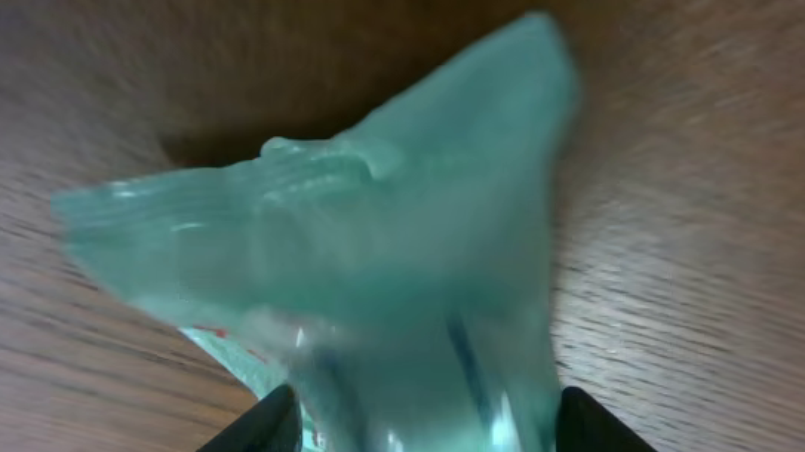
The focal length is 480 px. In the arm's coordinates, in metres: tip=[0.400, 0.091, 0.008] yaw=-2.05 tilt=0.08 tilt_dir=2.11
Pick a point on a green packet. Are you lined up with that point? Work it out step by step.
Green packet: pixel (338, 258)
Going straight down, the gripper lands at: (426, 388)
Error right in the picture ≈ -0.017 m
Error up in the picture ≈ 0.028 m
Picture right, in the arm's axes = (cos(yaw), sin(yaw)) = (cos(-2.05), sin(-2.05)) = (-0.461, -0.887)
Picture up, in the arm's axes = (-sin(yaw), cos(yaw)) = (0.887, -0.461)
Move = error right × picture right + error up × picture up = -0.017 × (-0.461, -0.887) + 0.028 × (0.887, -0.461) = (0.033, 0.002) m
New position = tip + move = (0.400, 0.091) + (0.033, 0.002) = (0.433, 0.093) m
Distance to move = √(0.033² + 0.002²) = 0.033 m
Lined up (within 0.02 m)? 0.033 ≥ 0.02, so no
